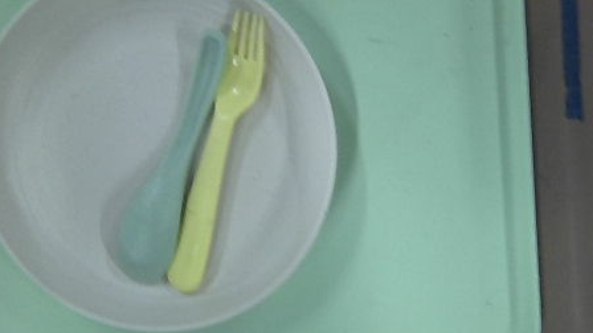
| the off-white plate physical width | 7.9 inches |
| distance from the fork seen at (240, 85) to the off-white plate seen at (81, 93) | 3.7 inches |
